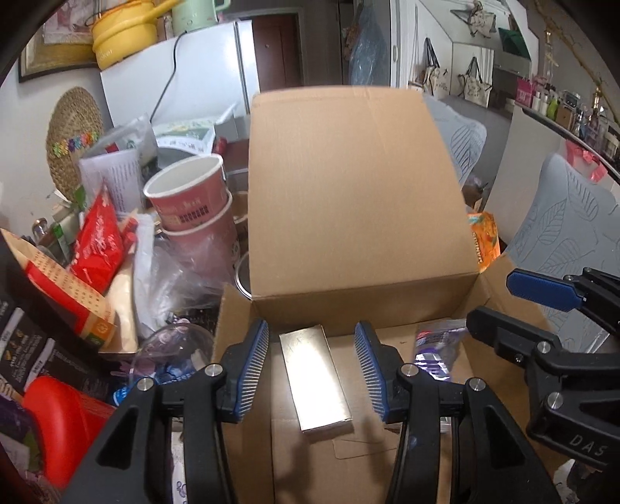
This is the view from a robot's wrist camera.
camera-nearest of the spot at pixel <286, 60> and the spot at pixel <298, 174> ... The spot at pixel <298, 174>
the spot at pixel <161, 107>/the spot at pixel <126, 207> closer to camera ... The spot at pixel <126, 207>
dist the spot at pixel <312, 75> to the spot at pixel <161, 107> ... 112.6 inches
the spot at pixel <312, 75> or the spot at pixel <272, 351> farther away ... The spot at pixel <312, 75>
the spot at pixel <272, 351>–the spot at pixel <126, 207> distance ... 11.1 inches
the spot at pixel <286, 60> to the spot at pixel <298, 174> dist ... 141.6 inches
